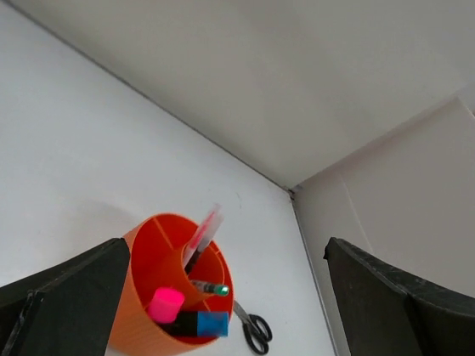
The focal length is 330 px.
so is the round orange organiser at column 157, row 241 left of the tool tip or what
yes
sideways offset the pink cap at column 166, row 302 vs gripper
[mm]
left 56 millimeters
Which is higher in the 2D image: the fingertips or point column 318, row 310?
the fingertips
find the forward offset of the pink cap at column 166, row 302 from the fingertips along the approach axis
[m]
0.035 meters
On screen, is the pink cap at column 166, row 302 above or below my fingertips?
below
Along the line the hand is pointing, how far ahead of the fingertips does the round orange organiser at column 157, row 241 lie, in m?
0.141 meters
